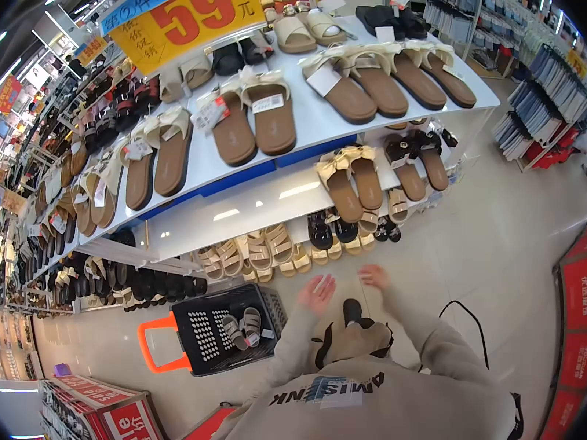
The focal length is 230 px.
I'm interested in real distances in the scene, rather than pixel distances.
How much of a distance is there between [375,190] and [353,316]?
3.242ft

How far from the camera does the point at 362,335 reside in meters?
0.523

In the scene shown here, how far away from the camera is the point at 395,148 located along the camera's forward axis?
62.9 centimetres

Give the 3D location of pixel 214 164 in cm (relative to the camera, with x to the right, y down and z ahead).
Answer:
(-15.0, -10.6, 40.2)

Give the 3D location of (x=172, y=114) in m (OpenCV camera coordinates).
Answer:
(-0.250, -0.221, 0.383)

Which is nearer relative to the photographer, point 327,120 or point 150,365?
point 327,120

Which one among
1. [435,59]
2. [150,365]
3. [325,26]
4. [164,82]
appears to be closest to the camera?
[435,59]

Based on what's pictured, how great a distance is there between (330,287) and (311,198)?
319mm

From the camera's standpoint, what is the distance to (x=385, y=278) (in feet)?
1.842

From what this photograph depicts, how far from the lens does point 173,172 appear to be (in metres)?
0.378

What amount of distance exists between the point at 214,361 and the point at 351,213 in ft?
3.358

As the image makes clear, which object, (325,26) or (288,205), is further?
(288,205)

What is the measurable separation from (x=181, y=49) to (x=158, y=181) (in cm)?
30.4

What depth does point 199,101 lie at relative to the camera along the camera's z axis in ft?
1.228

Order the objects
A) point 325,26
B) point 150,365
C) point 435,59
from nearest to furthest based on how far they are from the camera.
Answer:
point 435,59 < point 325,26 < point 150,365

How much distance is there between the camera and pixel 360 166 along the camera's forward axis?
0.681 metres

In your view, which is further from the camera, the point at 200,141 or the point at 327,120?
the point at 200,141

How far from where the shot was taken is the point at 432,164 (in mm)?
623

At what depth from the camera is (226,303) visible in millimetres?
1409

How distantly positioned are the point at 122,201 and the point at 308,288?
0.505 metres

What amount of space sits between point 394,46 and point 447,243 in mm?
1443

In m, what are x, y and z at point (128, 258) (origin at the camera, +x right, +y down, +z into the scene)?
(-0.635, 0.144, 0.695)

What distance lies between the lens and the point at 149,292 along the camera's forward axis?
0.986 metres
